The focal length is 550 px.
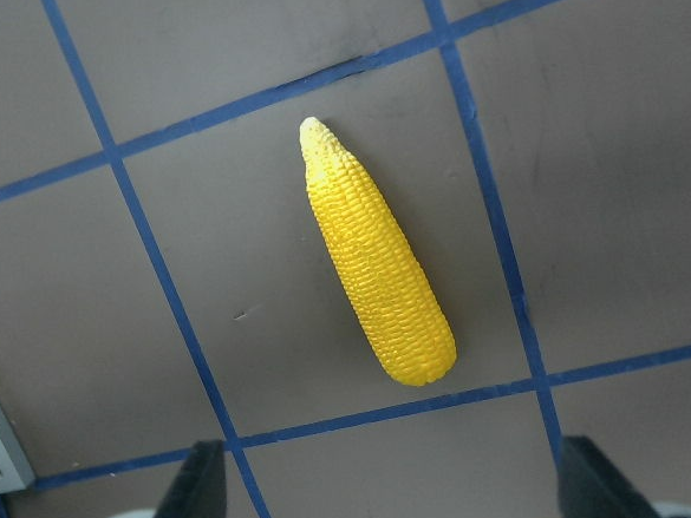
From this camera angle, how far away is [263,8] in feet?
1.13

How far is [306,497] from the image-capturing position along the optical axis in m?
0.45

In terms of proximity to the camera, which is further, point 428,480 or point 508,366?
point 428,480

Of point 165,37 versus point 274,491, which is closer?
point 165,37

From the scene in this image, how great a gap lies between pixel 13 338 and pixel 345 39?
35.3 cm

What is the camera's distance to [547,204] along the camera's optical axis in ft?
1.16

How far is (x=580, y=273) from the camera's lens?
1.186 ft

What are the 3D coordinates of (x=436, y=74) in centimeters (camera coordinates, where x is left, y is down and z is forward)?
(-5.7, -11.5, 34.1)

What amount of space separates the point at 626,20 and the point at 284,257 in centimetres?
26.1

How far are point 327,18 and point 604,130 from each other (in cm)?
18.5

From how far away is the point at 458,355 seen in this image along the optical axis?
39.1 cm

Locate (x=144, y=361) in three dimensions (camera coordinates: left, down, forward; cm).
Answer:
(15.8, 8.1, 43.2)

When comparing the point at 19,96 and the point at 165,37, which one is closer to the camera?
the point at 165,37

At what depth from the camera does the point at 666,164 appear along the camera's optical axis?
335 millimetres

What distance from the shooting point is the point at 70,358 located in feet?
1.45

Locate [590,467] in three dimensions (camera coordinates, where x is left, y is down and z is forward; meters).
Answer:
(-0.057, 0.048, 0.127)

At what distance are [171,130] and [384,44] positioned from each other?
0.15m

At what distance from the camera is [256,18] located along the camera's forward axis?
13.66 inches

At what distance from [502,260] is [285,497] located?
0.855 feet

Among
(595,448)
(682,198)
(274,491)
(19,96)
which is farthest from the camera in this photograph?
(274,491)

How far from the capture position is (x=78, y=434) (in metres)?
0.46

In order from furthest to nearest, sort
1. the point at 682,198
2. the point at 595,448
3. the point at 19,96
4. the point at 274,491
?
1. the point at 274,491
2. the point at 19,96
3. the point at 682,198
4. the point at 595,448
